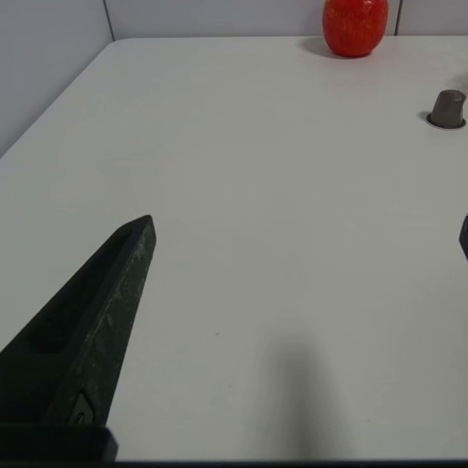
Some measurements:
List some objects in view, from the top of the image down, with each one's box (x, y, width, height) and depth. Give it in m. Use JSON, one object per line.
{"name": "red apple", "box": [322, 0, 67, 57], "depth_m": 0.487}
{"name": "gray coffee capsule", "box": [426, 90, 40, 39], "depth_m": 0.374}

